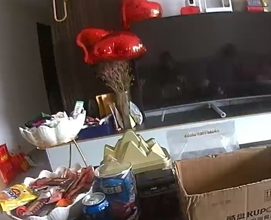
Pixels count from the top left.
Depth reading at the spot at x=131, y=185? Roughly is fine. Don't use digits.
Fifty-five centimetres
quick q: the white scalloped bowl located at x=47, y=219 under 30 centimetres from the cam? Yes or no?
No
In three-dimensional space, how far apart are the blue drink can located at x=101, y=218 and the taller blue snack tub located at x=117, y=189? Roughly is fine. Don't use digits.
Eight centimetres
